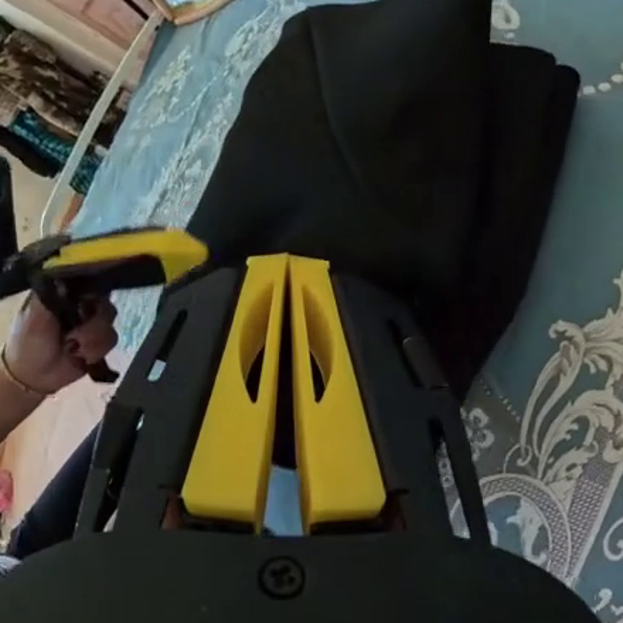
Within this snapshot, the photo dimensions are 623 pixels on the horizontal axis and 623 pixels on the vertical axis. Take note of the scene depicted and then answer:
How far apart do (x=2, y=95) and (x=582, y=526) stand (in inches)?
91.52

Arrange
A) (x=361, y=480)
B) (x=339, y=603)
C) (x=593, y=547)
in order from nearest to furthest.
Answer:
(x=339, y=603) < (x=361, y=480) < (x=593, y=547)

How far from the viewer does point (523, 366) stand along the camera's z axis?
0.222 metres

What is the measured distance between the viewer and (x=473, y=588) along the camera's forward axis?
4.7cm

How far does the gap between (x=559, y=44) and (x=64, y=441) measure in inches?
88.99

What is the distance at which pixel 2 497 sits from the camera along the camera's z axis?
2.122 metres

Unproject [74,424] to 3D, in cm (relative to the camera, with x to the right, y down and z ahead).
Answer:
(-114.1, 57.2, 169.0)

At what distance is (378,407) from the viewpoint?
7.7 centimetres

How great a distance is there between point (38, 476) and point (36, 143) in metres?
1.919

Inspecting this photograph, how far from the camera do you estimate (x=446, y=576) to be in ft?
0.159

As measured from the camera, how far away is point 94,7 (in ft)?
3.868

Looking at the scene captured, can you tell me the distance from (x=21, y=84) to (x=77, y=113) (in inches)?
12.80

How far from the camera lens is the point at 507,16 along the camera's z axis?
278 mm

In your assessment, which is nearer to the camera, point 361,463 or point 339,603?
point 339,603

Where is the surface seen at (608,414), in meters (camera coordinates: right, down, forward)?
(0.164, 0.060, 0.182)

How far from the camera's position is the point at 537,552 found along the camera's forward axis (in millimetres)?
182

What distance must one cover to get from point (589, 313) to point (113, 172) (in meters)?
0.928

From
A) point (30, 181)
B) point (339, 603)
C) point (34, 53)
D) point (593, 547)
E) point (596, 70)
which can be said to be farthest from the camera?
point (30, 181)

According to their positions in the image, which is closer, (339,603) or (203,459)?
(339,603)

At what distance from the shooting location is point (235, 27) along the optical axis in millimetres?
637

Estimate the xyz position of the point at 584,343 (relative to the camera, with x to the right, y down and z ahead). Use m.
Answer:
(0.158, 0.022, 0.201)
